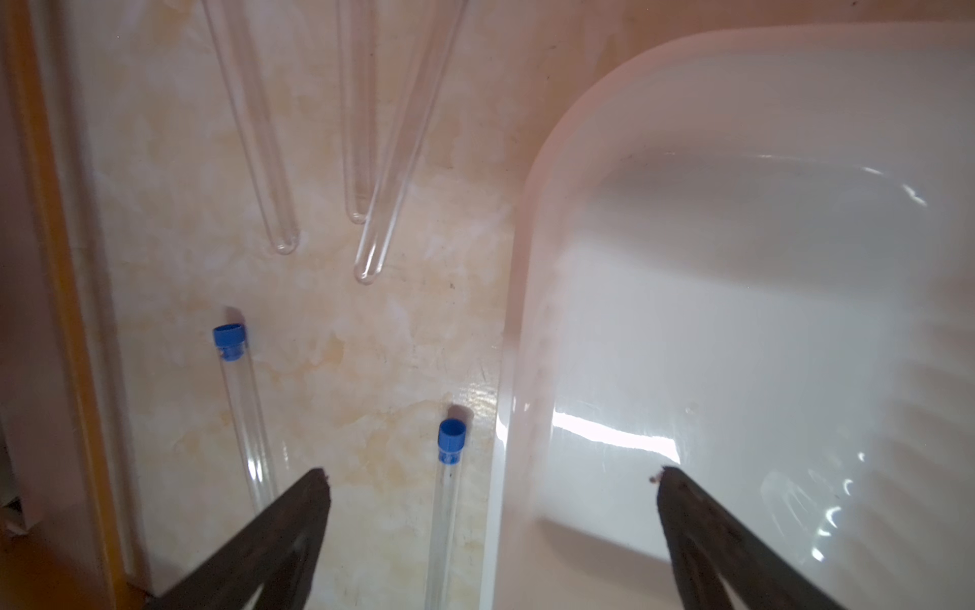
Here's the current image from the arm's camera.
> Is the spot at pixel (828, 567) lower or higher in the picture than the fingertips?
lower
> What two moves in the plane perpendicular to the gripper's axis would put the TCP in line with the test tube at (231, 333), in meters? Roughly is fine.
0.16 m to the left and 0.03 m down
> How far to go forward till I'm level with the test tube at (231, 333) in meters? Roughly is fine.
0.12 m
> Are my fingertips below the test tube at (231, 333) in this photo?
yes
